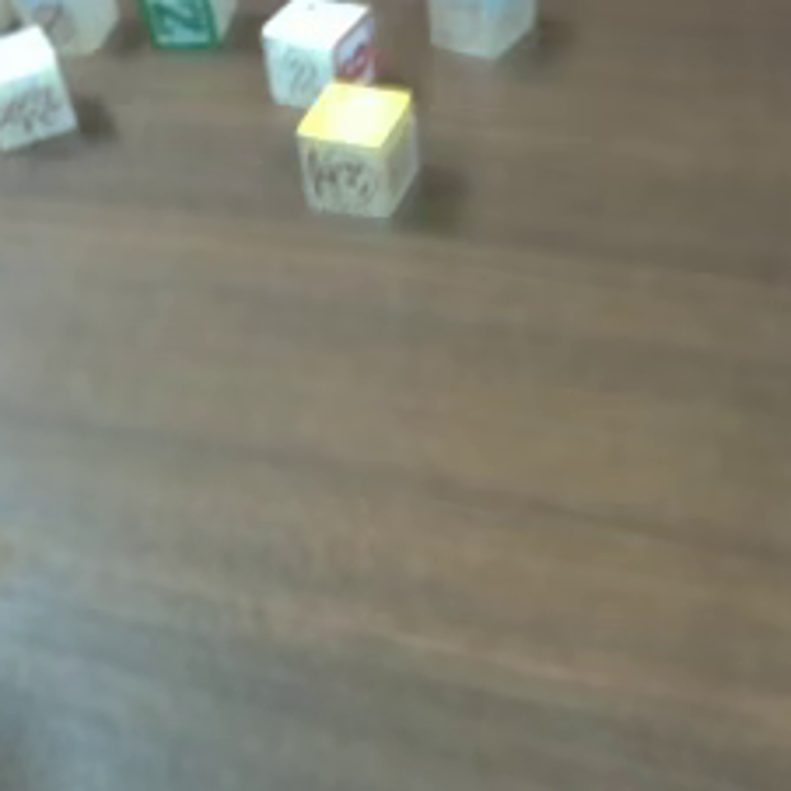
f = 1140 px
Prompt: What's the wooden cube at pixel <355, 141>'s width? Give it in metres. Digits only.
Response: 0.036

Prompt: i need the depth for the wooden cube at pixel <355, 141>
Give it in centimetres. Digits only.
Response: 35.8

